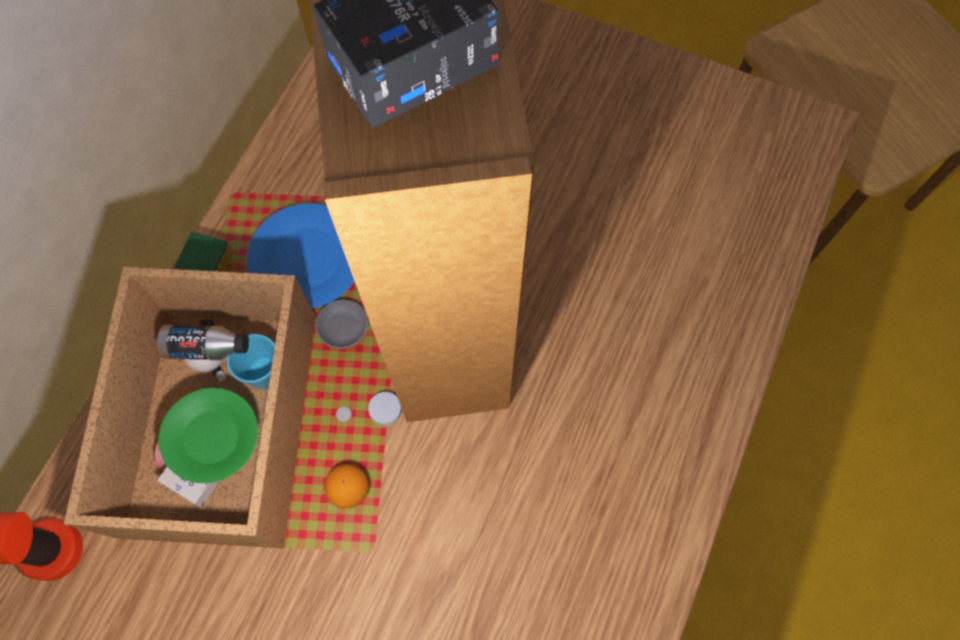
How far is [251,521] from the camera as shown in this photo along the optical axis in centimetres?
112.3

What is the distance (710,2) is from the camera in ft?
7.874

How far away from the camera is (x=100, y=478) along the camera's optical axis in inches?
46.99

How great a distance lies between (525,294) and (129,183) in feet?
2.825

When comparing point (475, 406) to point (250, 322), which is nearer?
point (475, 406)

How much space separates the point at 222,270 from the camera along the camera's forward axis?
142.8 cm

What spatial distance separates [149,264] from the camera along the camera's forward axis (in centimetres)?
187.2

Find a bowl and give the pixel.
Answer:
[341,324]

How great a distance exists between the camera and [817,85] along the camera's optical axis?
5.728 ft

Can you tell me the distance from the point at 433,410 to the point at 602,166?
1.816ft

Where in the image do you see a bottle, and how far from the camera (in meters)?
(199,342), 1.255 meters

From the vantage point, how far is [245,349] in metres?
1.276

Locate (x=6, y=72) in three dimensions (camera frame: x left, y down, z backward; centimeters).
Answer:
(73.0, -38.2, -128.9)

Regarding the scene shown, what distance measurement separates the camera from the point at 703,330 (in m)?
1.397

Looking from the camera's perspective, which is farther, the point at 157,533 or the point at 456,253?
the point at 157,533

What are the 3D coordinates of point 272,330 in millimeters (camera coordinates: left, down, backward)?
(347, 18, -1398)

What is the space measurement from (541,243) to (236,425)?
591mm

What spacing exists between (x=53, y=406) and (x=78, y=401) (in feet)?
0.263

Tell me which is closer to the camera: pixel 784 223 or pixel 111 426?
pixel 111 426
